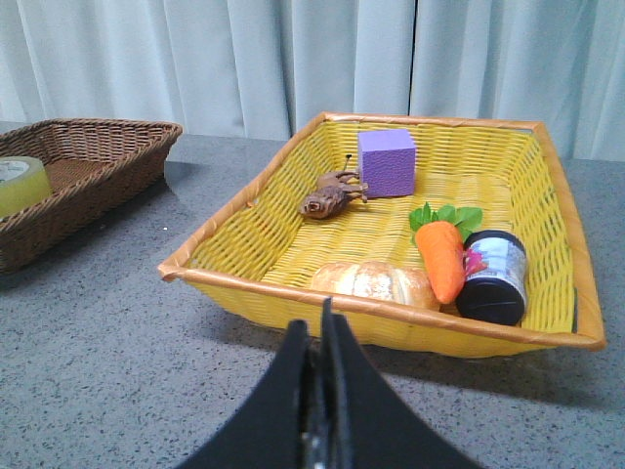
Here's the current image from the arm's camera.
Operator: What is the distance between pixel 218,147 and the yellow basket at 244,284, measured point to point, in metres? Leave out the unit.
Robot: 0.521
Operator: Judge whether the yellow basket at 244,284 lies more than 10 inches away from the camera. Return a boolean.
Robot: True
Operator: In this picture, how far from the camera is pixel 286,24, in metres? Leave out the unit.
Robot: 0.748
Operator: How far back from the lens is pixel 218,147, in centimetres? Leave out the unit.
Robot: 80.5
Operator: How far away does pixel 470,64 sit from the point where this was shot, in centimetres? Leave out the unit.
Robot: 69.8
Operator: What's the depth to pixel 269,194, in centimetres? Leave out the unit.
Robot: 50.1
